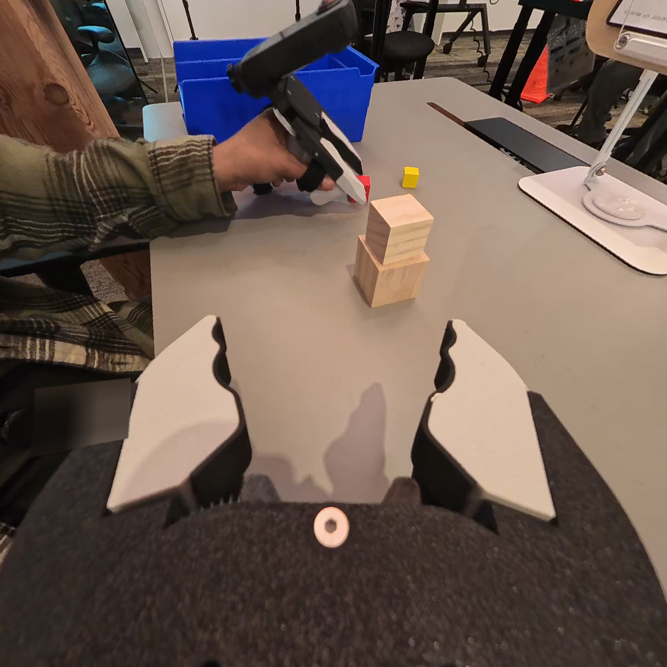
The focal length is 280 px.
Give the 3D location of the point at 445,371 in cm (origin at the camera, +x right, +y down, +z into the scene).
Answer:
(3.8, 1.3, 9.5)

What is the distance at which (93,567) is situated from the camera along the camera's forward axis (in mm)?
47

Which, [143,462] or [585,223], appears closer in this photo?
[143,462]

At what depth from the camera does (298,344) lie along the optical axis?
25.8cm

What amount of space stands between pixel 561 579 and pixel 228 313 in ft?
0.902

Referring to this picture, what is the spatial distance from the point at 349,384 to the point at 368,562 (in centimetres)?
19.1

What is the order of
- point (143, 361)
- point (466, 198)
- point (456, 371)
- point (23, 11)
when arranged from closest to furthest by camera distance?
1. point (456, 371)
2. point (143, 361)
3. point (466, 198)
4. point (23, 11)

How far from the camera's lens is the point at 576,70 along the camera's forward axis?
2015 millimetres

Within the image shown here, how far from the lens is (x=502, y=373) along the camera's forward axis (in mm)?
91

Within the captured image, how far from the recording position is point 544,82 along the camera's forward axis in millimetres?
2704

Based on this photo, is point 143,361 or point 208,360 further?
point 143,361

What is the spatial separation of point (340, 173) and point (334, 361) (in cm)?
22.1

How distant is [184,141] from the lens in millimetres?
292

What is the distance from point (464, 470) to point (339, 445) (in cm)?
15.7

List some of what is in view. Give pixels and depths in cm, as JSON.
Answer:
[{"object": "dark panel", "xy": [519, 144], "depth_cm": 51.5}, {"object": "yellow cube", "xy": [410, 176], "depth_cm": 40.4}, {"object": "red cube", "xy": [366, 184], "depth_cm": 37.5}, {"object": "blue bin", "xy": [226, 104], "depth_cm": 38.8}]

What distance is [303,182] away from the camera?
0.330 meters

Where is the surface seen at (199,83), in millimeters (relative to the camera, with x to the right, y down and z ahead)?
(-172, -321, 359)

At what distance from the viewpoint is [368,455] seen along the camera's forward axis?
0.204 meters
